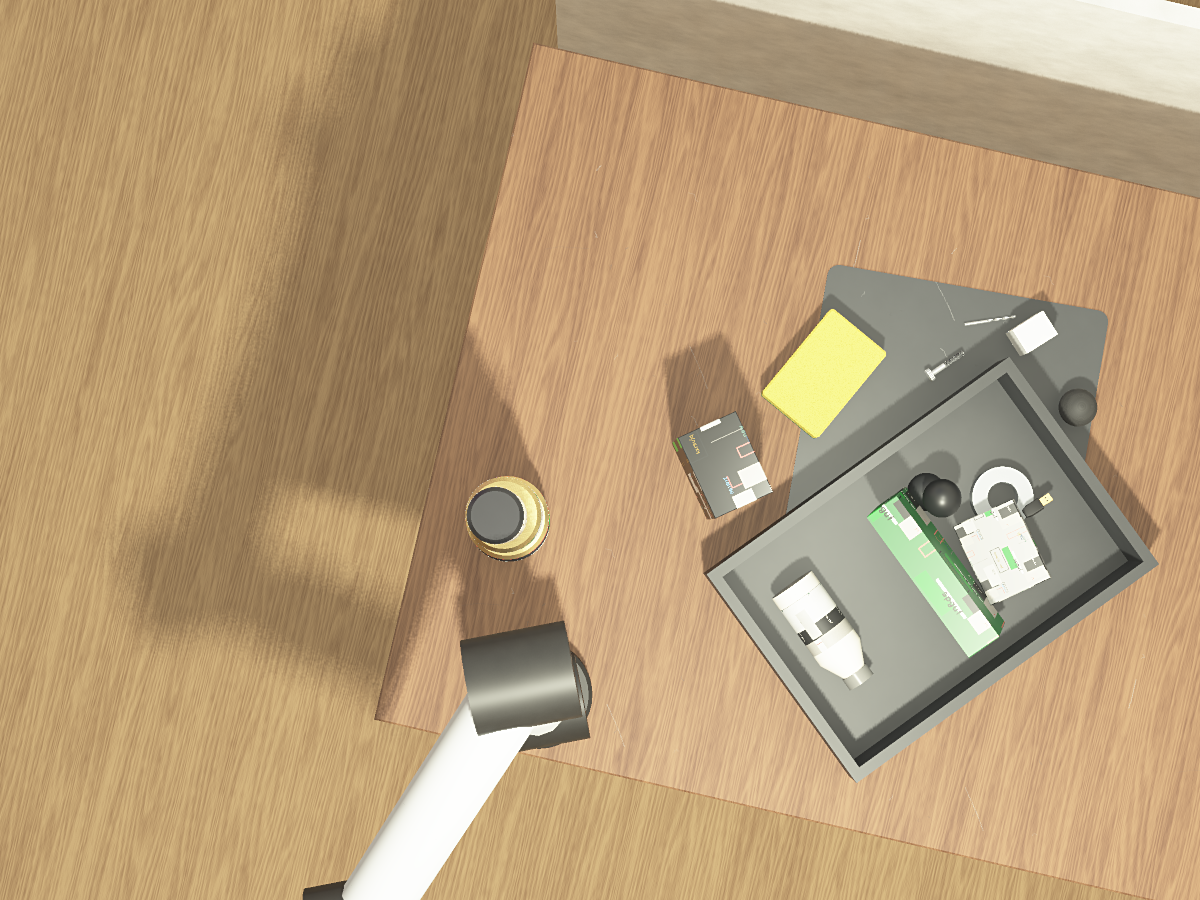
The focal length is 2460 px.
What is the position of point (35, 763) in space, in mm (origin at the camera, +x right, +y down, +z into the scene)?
(-778, 432, 3395)

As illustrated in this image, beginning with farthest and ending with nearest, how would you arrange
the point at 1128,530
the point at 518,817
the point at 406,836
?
the point at 518,817
the point at 1128,530
the point at 406,836

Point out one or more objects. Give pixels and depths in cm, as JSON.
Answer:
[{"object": "bottle", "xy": [823, 629], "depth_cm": 252.2}, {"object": "ball", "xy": [1078, 407], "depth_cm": 254.6}]

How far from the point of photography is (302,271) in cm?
342.1

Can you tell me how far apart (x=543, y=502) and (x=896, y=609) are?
389 mm

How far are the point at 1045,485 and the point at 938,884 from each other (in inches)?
39.13

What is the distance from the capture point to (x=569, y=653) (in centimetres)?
209.3

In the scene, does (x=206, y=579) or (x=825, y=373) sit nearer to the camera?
(x=825, y=373)

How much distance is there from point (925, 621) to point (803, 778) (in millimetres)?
208

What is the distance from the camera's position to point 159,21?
3431mm

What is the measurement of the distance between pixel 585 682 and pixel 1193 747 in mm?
640

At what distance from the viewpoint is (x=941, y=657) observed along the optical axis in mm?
2572

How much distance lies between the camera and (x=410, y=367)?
3.417m

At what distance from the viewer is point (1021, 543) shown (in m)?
2.520

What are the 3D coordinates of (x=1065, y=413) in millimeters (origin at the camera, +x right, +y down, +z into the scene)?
(483, -38, 2554)

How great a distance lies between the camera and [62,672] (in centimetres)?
340.0

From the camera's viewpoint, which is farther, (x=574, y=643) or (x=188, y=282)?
(x=188, y=282)

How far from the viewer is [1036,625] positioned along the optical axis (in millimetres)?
2574
